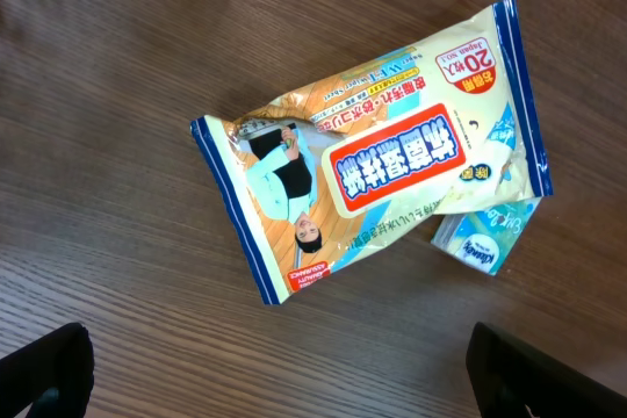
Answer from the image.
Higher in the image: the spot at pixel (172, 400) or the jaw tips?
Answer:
the jaw tips
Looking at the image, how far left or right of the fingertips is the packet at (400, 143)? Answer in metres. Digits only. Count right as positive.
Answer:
0.078
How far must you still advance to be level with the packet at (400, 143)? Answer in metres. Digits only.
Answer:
0.167
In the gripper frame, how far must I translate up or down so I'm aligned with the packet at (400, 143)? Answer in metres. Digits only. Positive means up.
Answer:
0.004
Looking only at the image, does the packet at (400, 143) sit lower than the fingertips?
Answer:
no
